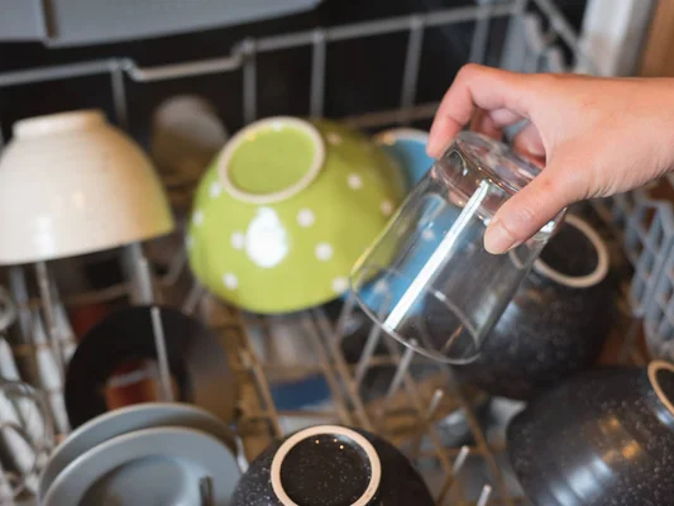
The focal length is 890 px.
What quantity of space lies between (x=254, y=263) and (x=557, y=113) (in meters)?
0.29

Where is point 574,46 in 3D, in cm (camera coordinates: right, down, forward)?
(22, -19, 82)

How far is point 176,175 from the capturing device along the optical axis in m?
0.92

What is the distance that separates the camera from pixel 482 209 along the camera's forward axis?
0.61 meters

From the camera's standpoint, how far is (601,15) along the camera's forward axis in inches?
33.5

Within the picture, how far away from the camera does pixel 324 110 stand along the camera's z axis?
106 centimetres

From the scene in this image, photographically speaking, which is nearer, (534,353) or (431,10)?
(534,353)

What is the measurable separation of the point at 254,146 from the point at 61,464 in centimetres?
32

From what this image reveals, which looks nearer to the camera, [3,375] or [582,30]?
[3,375]

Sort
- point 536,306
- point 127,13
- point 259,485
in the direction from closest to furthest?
point 259,485 → point 536,306 → point 127,13

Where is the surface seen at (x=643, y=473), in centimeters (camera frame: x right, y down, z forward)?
(20, 14, 57)

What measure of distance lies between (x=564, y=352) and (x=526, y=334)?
0.03 meters

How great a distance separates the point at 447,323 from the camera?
27.1 inches

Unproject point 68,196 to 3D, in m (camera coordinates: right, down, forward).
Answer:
(-0.22, -0.05, 0.73)

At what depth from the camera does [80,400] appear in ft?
2.34

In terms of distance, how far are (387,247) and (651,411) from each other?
0.73 ft

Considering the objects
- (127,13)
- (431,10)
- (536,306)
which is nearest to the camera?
(536,306)

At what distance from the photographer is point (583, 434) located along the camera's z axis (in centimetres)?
60

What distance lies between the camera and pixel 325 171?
2.48 ft

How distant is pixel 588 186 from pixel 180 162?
0.50 m

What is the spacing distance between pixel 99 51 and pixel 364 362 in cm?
45

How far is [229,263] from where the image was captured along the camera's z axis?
0.76 m

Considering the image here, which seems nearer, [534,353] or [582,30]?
[534,353]
